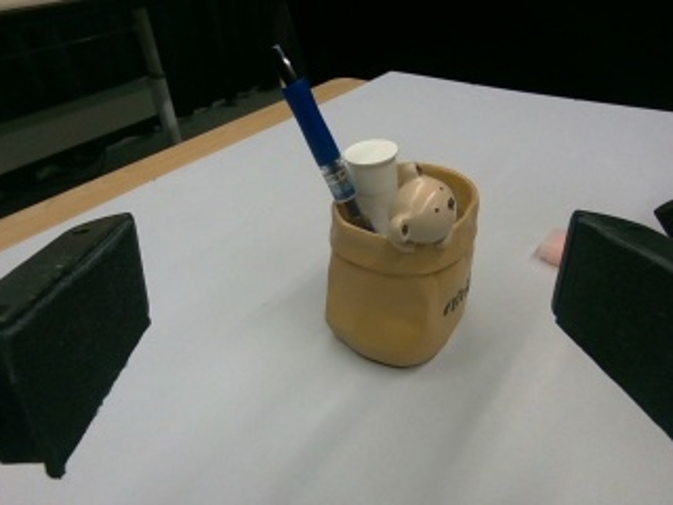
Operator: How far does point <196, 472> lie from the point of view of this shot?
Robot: I'd say 197 millimeters.
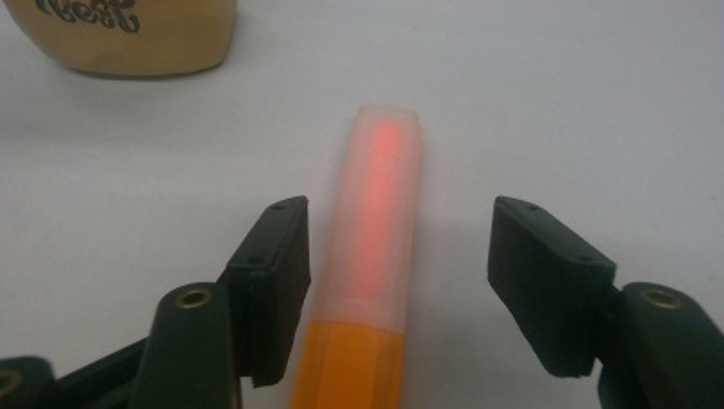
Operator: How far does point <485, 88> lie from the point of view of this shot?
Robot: I'd say 170 millimeters.
